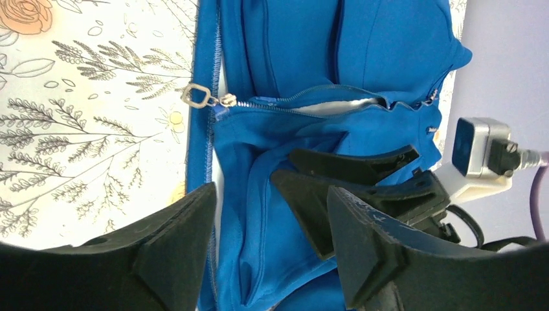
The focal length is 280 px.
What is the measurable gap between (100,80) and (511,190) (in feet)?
2.757

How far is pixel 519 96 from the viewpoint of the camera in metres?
0.632

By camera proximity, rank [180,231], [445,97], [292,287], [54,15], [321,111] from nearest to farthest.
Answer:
1. [180,231]
2. [54,15]
3. [321,111]
4. [292,287]
5. [445,97]

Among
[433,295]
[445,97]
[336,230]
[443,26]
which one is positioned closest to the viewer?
[433,295]

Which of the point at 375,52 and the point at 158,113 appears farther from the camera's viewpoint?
the point at 375,52

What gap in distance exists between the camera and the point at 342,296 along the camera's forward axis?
35.2 centimetres

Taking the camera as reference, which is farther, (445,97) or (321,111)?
(445,97)

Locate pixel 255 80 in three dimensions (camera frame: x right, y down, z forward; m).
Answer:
(-0.019, -0.070, 0.252)

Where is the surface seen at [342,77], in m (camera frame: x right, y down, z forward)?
(0.079, -0.095, 0.327)

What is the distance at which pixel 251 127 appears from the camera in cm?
23.2

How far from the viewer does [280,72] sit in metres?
0.257

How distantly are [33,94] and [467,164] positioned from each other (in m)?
0.286

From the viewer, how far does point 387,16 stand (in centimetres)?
35.1

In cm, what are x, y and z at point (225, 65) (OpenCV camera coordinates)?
(-4.3, -7.9, 23.5)

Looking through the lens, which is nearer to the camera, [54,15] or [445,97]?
[54,15]

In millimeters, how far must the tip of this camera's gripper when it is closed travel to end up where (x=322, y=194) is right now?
79

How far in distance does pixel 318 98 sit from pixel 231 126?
9.4 centimetres

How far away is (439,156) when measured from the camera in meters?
0.601

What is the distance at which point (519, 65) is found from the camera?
0.626 metres

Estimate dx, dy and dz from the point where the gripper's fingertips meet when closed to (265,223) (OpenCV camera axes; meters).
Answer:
(-0.008, 0.040, 0.102)

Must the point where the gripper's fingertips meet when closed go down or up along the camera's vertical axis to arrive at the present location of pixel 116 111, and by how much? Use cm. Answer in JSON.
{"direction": "up", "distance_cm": 5.1}

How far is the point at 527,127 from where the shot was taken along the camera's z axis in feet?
2.062

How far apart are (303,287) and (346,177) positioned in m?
0.172

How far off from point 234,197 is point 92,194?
107 millimetres

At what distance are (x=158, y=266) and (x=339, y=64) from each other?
0.297 meters

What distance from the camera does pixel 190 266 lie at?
10.8cm

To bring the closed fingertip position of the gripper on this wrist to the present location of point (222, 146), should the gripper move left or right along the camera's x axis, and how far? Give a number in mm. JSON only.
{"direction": "left", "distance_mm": 43}
